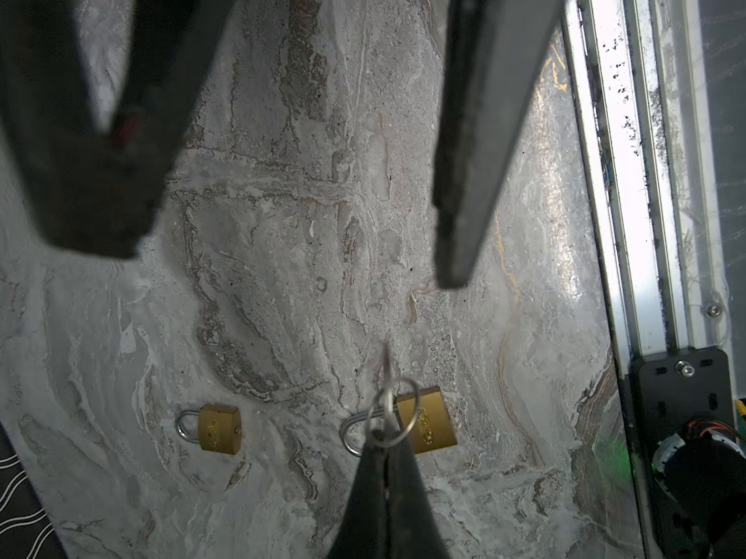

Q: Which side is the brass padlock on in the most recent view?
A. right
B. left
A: B
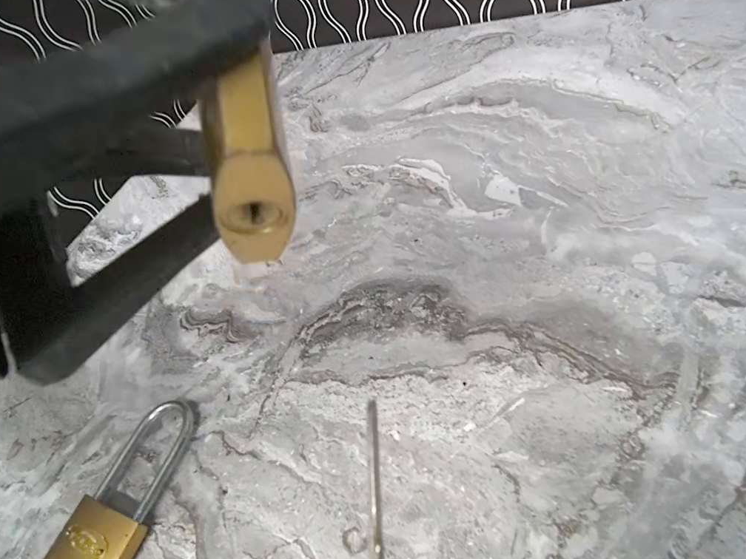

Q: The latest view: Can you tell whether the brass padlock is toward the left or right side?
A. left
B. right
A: A
